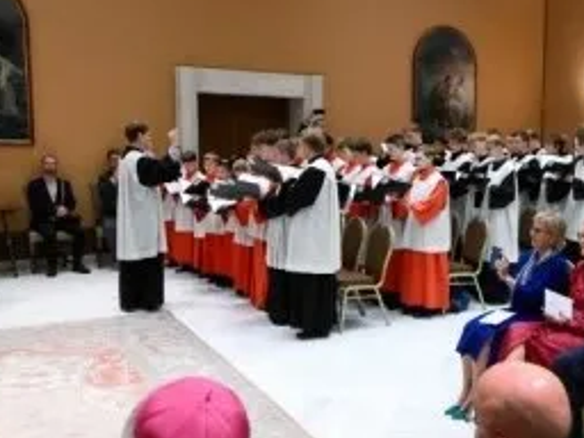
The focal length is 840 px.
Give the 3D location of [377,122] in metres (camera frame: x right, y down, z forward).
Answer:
(1.41, -1.55, 13.49)

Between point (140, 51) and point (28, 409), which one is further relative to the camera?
point (140, 51)

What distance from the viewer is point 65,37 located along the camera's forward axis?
11.3m

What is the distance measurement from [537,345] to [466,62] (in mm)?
10535

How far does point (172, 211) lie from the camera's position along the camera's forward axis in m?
10.9

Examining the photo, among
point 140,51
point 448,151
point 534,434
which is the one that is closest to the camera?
point 534,434

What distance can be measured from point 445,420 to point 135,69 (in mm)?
8118

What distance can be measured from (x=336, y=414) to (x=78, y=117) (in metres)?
7.42

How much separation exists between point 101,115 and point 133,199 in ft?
12.4

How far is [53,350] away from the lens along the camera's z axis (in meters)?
6.86

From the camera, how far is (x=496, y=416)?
167 centimetres

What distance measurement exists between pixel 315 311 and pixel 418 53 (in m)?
7.76

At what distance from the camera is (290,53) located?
1280 cm

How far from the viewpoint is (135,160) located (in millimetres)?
8083

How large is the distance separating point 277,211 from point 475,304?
2572 mm

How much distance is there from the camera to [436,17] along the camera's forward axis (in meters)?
13.8

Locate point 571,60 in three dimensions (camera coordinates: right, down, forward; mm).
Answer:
(4918, -2793, 14276)

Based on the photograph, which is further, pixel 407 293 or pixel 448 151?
pixel 448 151

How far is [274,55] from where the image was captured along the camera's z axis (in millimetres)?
12695

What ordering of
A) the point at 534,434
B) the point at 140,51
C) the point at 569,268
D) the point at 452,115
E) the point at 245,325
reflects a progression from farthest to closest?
the point at 452,115 > the point at 140,51 > the point at 245,325 > the point at 569,268 > the point at 534,434

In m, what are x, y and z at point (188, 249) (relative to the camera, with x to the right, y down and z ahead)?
(-1.24, 0.39, 10.68)

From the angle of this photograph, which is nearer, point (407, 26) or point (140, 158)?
point (140, 158)

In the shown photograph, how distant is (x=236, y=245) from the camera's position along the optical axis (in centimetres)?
904
